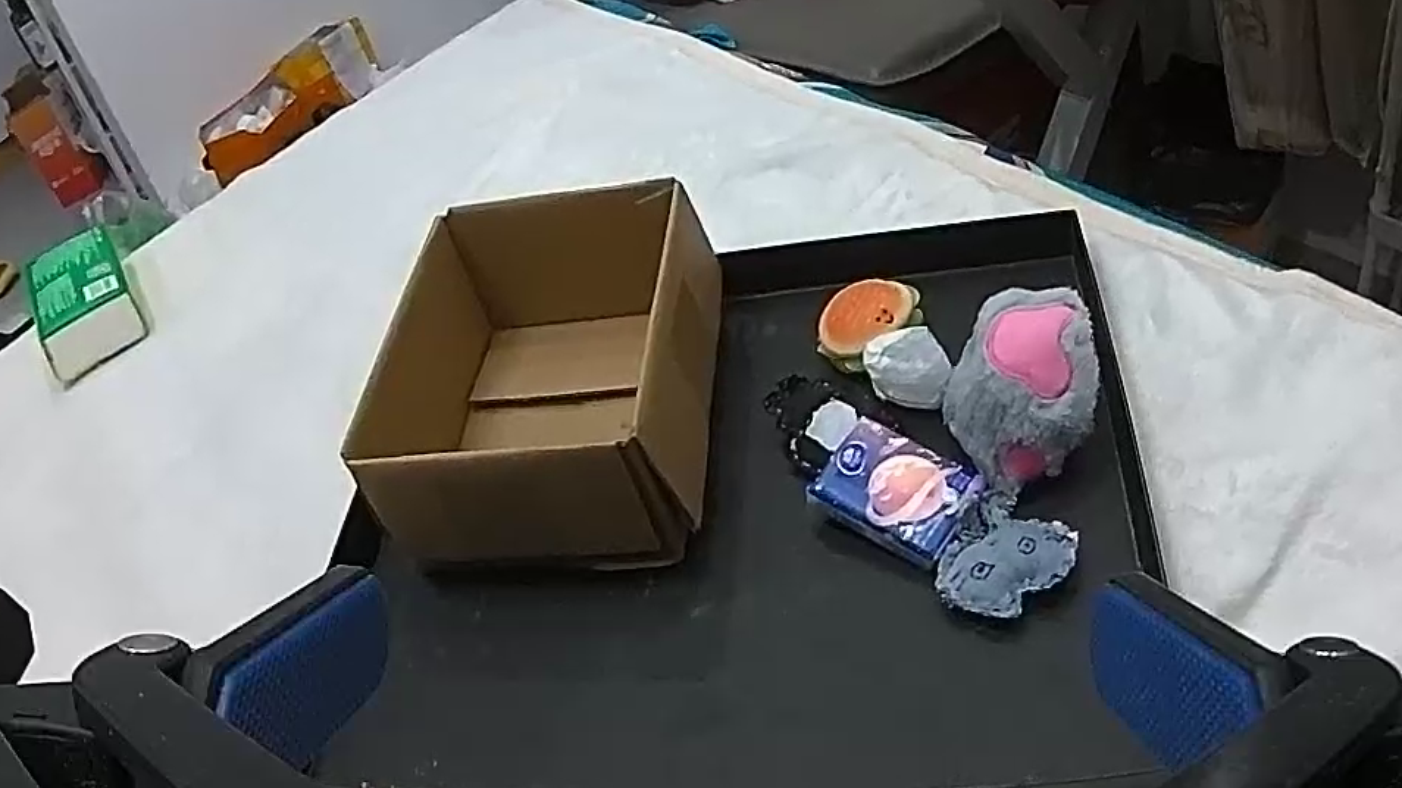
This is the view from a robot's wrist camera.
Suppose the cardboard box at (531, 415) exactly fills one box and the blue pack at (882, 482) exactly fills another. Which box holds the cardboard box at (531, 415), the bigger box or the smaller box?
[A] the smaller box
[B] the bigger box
[B] the bigger box

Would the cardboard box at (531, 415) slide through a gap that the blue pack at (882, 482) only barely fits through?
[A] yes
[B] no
[B] no

